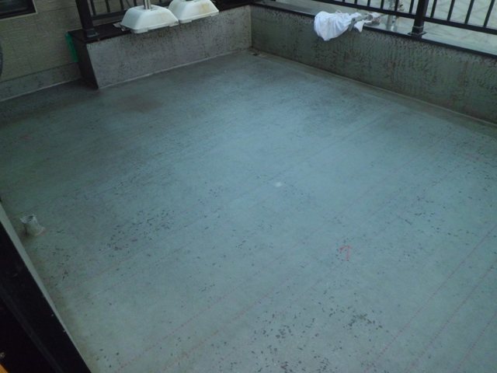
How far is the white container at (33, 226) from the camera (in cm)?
201.0
